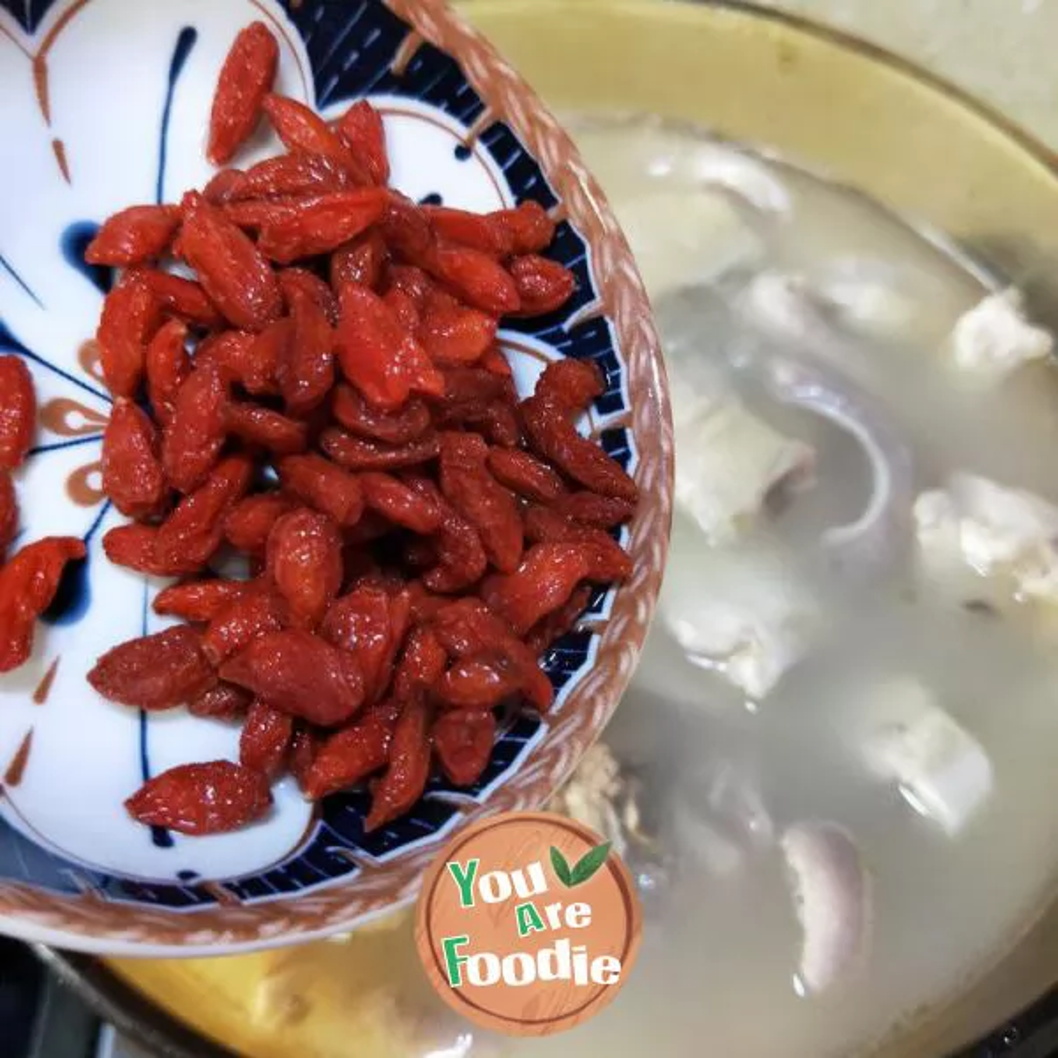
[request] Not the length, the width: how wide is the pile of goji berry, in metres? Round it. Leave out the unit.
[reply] 0.08
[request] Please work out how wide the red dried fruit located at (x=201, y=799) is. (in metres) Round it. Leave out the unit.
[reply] 0.01
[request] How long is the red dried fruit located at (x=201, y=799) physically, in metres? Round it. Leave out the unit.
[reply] 0.02
